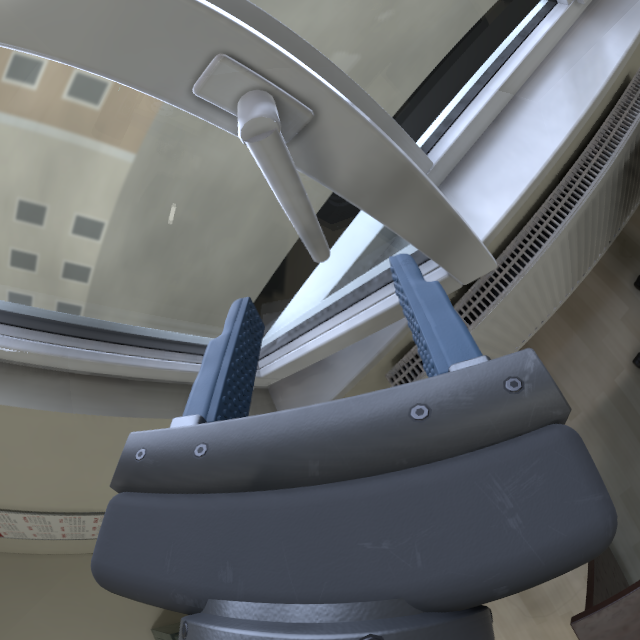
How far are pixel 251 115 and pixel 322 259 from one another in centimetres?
12.7

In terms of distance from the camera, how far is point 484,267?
0.406 metres

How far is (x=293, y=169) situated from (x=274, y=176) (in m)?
0.011

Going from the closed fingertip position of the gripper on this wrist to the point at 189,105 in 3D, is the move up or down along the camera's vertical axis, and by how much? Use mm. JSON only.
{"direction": "up", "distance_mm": 110}

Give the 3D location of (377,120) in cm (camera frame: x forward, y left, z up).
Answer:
(39.8, -8.3, 28.7)

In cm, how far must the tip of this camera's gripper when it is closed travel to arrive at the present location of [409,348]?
67.5

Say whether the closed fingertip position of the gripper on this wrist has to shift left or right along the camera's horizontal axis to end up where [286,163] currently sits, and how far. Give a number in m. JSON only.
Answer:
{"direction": "left", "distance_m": 0.018}

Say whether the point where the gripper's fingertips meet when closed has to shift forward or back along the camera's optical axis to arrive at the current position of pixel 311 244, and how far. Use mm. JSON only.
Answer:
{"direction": "forward", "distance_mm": 63}

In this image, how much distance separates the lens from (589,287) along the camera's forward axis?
103.9 centimetres

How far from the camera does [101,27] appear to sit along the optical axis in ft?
0.275

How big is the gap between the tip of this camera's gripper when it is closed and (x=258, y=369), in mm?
547

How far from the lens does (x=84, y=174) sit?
4.775 feet

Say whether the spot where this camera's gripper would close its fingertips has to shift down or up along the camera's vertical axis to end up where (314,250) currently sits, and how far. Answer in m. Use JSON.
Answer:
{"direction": "up", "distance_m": 0.036}

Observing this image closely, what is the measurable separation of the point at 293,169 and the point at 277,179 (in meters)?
0.010

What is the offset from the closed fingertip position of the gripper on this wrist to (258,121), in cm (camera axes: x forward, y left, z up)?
(-2.7, 3.0, 7.9)

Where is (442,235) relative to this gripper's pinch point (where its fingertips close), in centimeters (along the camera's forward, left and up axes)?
(16.5, -12.9, 7.7)

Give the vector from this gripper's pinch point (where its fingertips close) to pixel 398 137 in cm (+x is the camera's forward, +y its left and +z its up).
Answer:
(27.9, -12.0, 26.9)

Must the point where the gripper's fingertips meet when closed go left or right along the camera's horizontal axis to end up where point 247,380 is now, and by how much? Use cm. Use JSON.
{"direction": "left", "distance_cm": 3.1}

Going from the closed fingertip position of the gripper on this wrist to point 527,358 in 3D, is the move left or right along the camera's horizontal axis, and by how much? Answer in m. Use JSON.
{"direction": "right", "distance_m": 0.044}

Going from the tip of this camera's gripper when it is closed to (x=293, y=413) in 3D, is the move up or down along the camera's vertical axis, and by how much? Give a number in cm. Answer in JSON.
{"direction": "down", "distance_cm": 3.4}
